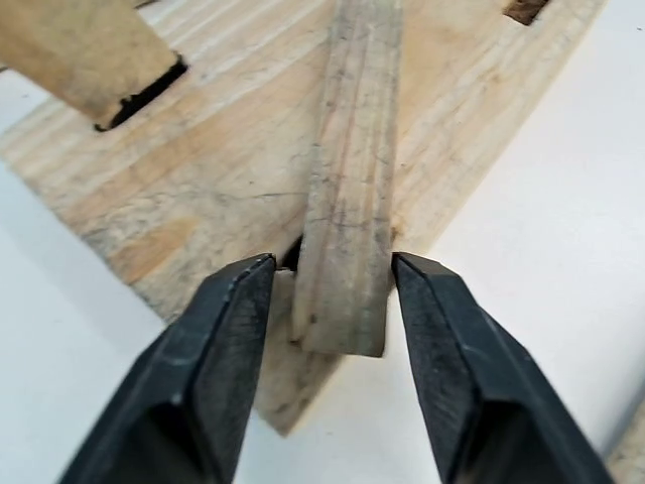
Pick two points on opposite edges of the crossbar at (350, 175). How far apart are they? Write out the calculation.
True span ≈ 2.8 cm
Edges: (312, 172), (392, 179)
Span in the image = sqrt((392 - 312)^2 + (179 - 172)^2) = 80 px
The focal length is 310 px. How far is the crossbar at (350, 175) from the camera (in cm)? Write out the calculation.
Depth = focal length * true span / span in the image = 310 * 2.8 / 80 = 10.8 cm
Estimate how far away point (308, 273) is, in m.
0.096
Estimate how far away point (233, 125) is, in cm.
12.3
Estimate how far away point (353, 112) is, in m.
0.114
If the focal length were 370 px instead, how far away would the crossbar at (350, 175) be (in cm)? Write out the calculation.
Depth = focal length * true span / span in the image = 370 * 2.8 / 80 = 12.9 cm
